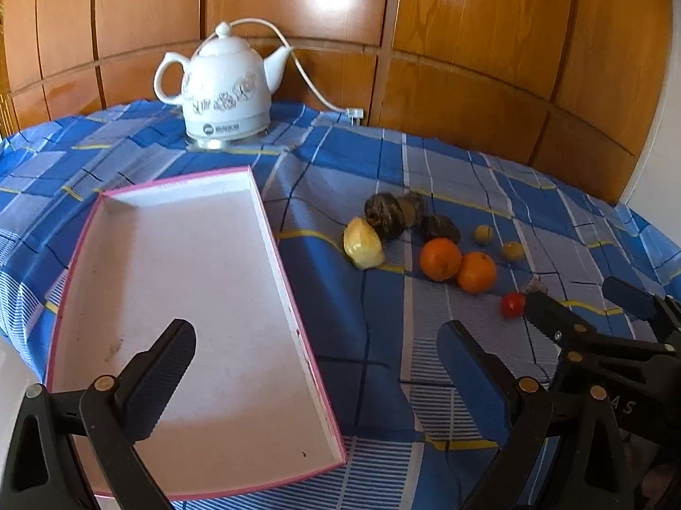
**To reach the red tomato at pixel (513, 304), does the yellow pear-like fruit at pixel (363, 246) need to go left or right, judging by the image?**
right

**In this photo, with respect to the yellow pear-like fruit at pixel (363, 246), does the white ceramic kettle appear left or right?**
left

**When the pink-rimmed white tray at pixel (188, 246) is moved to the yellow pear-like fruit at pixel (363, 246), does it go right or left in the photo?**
right

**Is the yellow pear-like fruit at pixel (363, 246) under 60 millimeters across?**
yes

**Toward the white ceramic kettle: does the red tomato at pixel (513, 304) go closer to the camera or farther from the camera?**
farther

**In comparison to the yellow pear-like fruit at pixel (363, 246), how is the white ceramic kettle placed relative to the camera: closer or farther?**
farther

